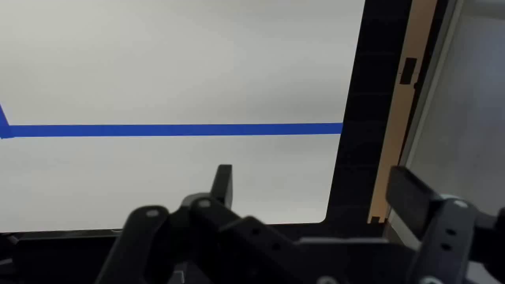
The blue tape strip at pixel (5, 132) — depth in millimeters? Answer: 524 millimetres.
